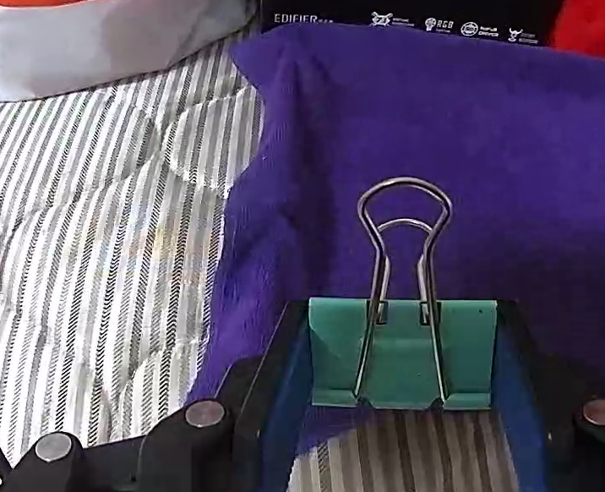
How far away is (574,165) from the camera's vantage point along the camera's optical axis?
273 mm

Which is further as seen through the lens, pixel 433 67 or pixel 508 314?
pixel 433 67

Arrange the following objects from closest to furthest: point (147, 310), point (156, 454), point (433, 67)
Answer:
point (156, 454) → point (147, 310) → point (433, 67)

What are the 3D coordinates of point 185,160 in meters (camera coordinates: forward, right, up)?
(0.273, -0.064, 0.044)

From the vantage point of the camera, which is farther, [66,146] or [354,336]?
[66,146]

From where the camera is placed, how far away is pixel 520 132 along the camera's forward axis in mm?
286

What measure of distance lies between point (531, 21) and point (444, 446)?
288 mm

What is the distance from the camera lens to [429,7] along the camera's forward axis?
30.9cm

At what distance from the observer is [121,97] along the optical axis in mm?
299

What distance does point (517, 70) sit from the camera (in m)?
0.287

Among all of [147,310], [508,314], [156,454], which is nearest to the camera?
[156,454]

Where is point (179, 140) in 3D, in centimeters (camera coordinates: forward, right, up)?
(28.1, -7.0, 5.7)

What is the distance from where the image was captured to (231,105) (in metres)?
0.298

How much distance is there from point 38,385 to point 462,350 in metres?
0.183

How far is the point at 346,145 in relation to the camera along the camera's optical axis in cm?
27.2

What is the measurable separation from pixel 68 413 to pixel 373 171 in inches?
7.43

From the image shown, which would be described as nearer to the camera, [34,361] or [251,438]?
[251,438]

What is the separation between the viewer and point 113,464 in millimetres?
80

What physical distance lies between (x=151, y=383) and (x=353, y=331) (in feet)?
0.416

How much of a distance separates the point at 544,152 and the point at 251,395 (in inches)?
10.02

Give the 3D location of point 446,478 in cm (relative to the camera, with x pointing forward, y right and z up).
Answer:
(18.6, 5.3, -9.4)

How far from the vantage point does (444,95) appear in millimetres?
291

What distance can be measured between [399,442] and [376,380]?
0.316 ft
